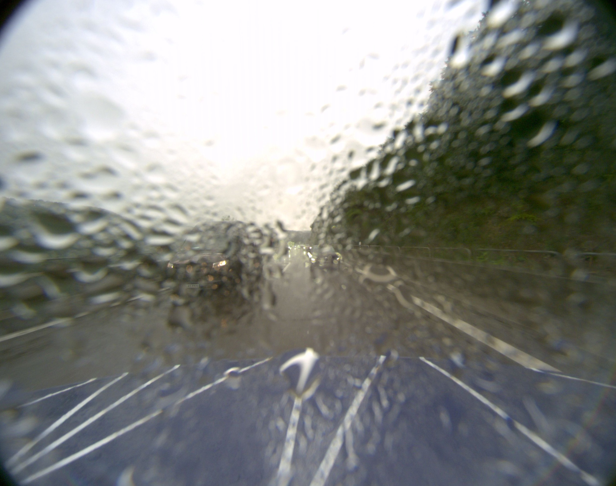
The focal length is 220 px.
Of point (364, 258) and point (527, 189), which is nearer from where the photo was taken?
point (364, 258)

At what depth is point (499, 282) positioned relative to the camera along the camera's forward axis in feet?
15.3

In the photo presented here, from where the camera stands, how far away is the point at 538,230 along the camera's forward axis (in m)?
17.3

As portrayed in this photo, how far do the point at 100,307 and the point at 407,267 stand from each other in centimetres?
1050

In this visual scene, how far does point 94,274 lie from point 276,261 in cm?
1377

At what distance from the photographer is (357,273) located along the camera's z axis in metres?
11.2

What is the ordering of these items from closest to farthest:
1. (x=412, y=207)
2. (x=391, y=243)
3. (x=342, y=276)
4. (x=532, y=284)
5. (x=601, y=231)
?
(x=532, y=284), (x=342, y=276), (x=601, y=231), (x=412, y=207), (x=391, y=243)

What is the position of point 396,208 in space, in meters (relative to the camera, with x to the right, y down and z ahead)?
(15.08, -5.80, 37.22)

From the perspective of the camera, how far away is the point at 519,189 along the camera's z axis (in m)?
22.0

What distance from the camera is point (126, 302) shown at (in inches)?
277

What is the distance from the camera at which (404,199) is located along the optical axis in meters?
31.0

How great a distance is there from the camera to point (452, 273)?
6.21 m

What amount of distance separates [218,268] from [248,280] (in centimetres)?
344

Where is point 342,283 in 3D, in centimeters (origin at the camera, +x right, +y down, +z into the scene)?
(137, 162, 866)

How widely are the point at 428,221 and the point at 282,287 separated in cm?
2711

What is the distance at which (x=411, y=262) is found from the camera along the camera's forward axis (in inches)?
337

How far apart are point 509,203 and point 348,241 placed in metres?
23.1

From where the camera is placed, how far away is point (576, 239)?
46.9 ft

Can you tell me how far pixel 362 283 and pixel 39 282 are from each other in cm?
947

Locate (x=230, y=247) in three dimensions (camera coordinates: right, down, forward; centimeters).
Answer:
(-296, 19, 848)

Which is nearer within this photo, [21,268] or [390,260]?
[21,268]

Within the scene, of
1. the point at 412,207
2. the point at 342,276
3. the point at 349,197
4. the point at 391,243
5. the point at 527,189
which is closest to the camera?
the point at 342,276
